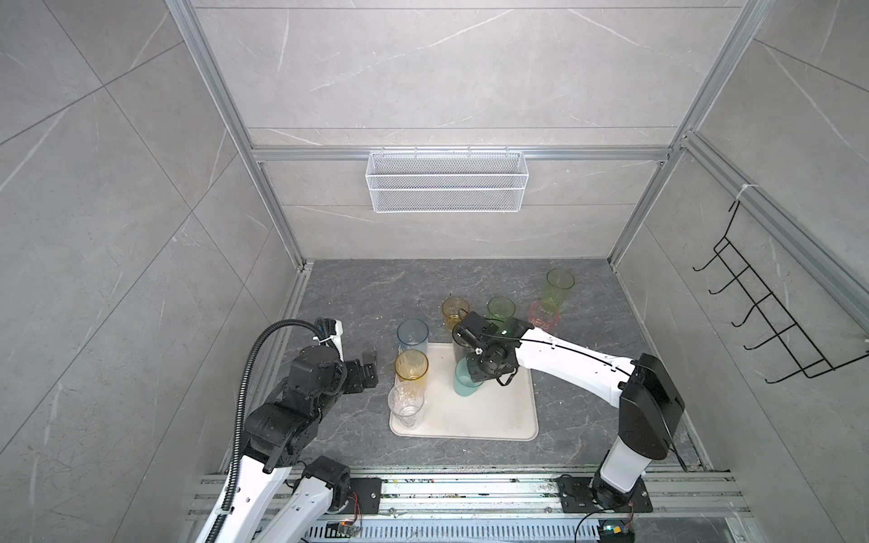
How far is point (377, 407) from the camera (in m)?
0.88
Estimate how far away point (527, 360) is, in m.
0.58
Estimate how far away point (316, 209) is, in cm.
109.7
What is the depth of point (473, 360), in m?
0.77
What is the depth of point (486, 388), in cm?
91.8
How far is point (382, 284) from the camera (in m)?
1.17
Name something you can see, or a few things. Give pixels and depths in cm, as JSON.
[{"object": "short clear glass", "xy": [405, 406], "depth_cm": 87.8}, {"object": "tall blue glass", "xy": [413, 330], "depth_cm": 87.4}]
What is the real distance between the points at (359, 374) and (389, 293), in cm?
55.3
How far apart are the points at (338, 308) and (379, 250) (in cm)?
27.9
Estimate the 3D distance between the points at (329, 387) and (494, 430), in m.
0.50
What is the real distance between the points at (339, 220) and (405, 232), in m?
0.23
